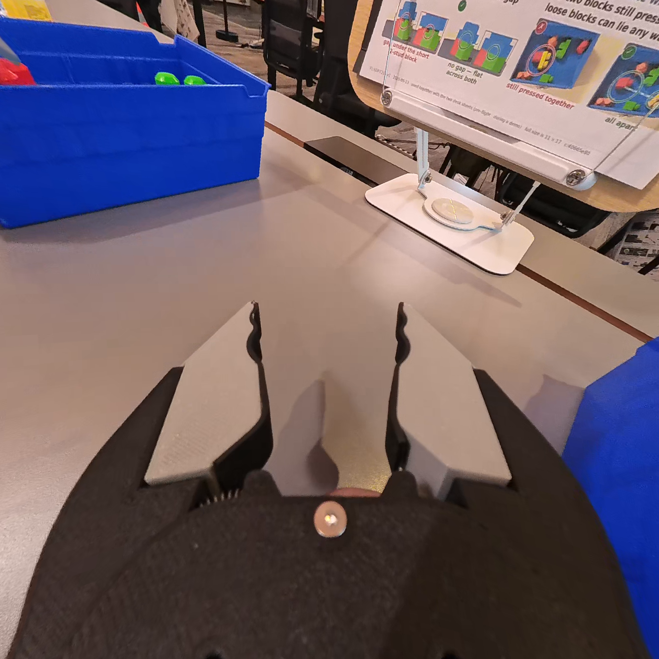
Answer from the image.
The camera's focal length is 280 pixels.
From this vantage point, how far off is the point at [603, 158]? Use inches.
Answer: 8.7 inches
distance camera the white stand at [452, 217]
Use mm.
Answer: 388 millimeters
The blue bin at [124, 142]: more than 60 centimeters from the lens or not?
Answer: no
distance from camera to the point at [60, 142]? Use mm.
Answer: 225 millimeters
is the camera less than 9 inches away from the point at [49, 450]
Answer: yes
